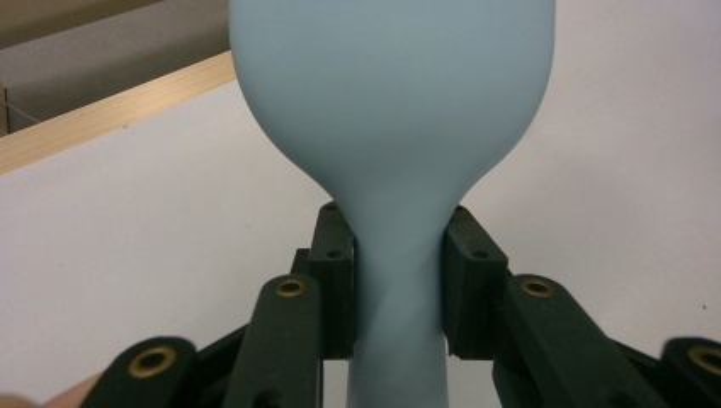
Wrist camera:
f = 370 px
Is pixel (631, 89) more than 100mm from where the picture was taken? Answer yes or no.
yes
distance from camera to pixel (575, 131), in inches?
10.8in
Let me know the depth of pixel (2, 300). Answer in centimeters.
21.7cm
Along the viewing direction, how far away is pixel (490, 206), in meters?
0.237m
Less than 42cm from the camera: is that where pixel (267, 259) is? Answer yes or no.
yes
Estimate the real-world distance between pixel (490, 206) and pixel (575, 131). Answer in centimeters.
10.2cm
